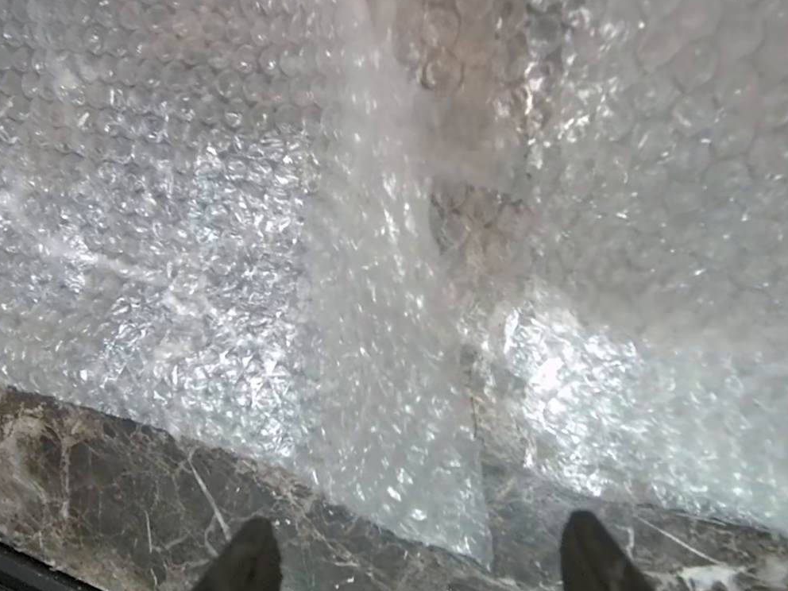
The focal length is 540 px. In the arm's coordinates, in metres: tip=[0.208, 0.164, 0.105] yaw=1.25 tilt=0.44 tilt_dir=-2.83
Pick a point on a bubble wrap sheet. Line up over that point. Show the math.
Bubble wrap sheet: pixel (207, 98)
Going straight down, the gripper lands at: (495, 363)
Gap right in the picture ~ -0.111 m
Gap up in the picture ~ 0.087 m
Picture right, in the arm's axes = (cos(yaw), sin(yaw)) = (cos(1.25), sin(1.25)) = (0.315, 0.949)
Picture up, in the arm's axes = (-sin(yaw), cos(yaw)) = (-0.949, 0.315)
Move = gap right * picture right + gap up * picture up = -0.111 * (0.315, 0.949) + 0.087 * (-0.949, 0.315) = (-0.118, -0.078) m
Goal = tip + move = (0.208, 0.164) + (-0.118, -0.078) = (0.090, 0.086) m
Distance to move = sqrt((-0.118)**2 + (-0.078)**2) = 0.141 m
Lined up before moving (within 0.02 m)? 0.141 >= 0.02, so no
